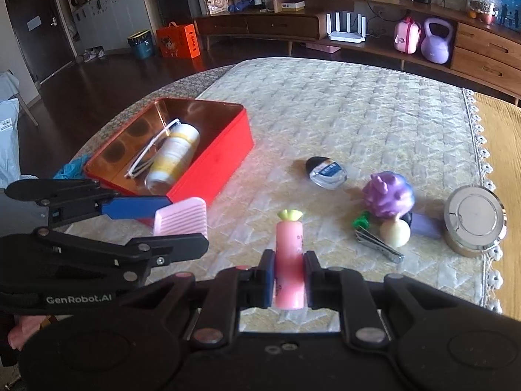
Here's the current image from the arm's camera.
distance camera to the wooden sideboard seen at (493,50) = 40.3 in.
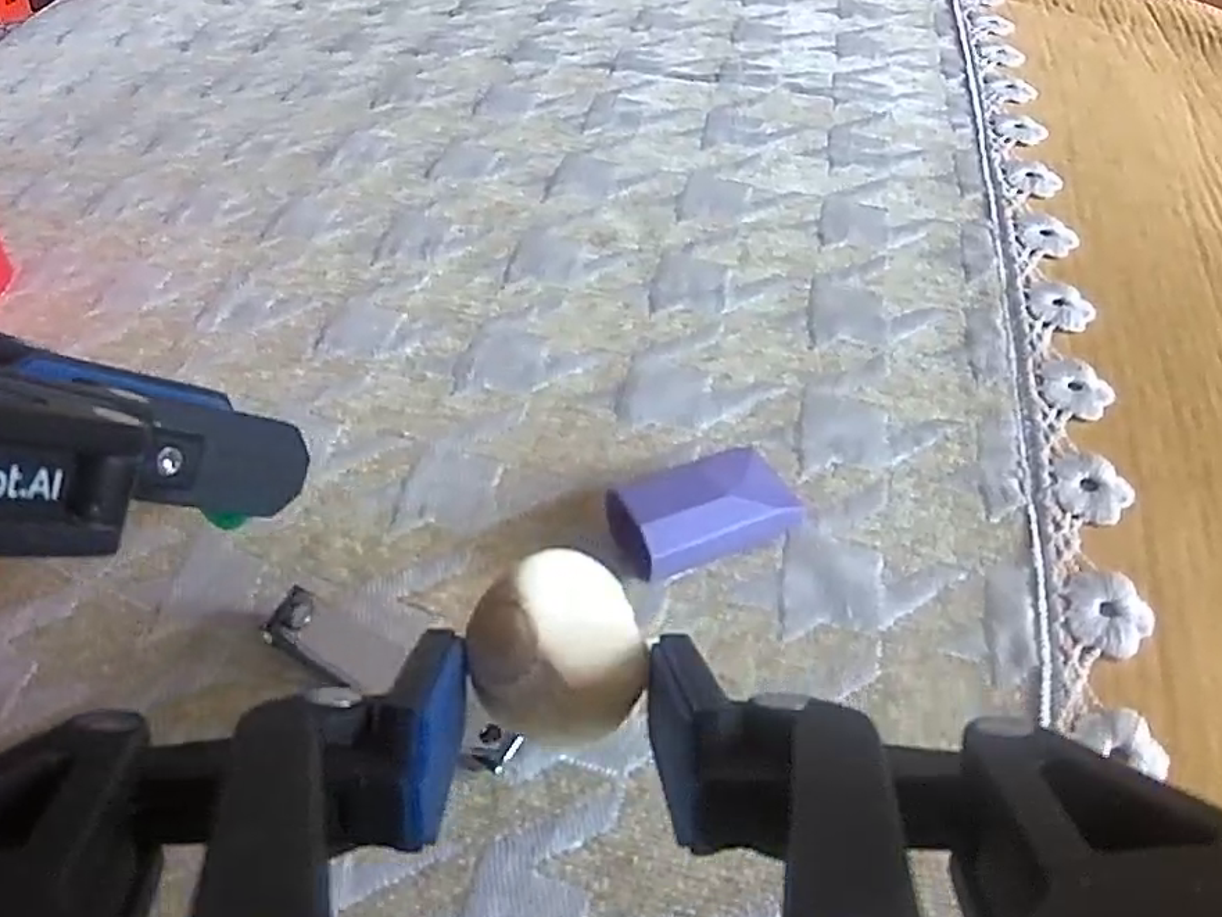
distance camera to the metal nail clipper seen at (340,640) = 8.1 in.
